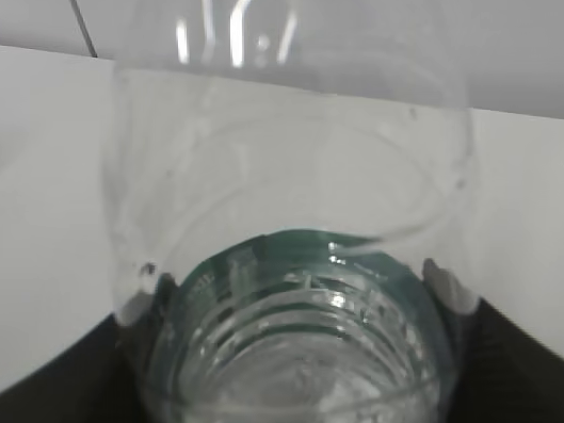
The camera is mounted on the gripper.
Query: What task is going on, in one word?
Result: Grasping
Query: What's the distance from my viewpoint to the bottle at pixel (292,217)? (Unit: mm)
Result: 254 mm
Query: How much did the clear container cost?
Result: I can't tell its price from the photo.
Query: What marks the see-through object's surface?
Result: Curved bands and shiny highlights
